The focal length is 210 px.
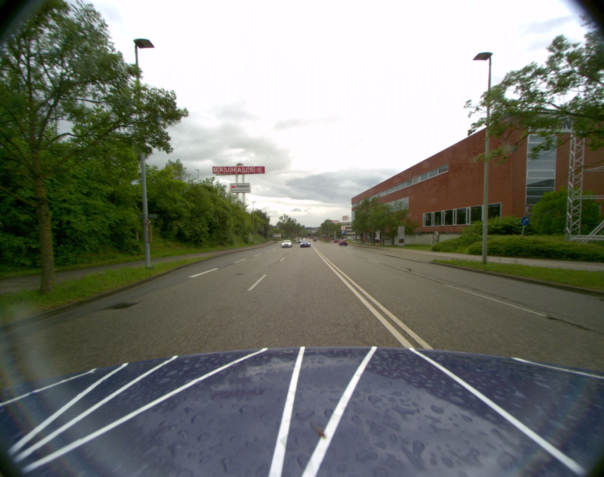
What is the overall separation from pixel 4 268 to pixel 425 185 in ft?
161

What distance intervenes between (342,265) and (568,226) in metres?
18.7

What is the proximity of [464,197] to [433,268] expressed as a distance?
26268 mm

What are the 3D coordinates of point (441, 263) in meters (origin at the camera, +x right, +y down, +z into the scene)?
(8.41, 1.37, 12.88)

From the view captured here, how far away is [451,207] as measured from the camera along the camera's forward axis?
34.0 m

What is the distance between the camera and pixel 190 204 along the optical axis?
22.1 m

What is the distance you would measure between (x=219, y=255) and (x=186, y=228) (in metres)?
6.50

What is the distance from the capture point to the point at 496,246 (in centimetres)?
1534

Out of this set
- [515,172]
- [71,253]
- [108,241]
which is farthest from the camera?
[515,172]

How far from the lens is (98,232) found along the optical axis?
12181 millimetres

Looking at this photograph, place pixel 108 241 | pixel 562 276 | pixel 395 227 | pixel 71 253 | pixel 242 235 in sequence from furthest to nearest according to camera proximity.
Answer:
pixel 242 235 → pixel 395 227 → pixel 108 241 → pixel 71 253 → pixel 562 276

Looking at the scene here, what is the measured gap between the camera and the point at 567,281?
7.05 meters

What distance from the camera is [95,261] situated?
41.7 feet

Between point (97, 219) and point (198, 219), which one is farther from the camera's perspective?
point (198, 219)

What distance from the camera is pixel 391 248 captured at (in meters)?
32.6

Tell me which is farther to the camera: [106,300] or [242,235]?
[242,235]

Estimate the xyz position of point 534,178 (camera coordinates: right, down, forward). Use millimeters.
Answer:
(26786, -7213, 24566)

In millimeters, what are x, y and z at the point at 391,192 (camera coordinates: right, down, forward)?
(22436, -12291, 54118)

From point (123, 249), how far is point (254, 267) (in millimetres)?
10665

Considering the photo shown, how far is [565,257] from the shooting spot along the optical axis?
12172mm

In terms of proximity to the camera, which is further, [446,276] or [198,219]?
[198,219]

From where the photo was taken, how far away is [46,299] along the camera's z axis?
17.6 feet

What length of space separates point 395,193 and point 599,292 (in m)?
49.4
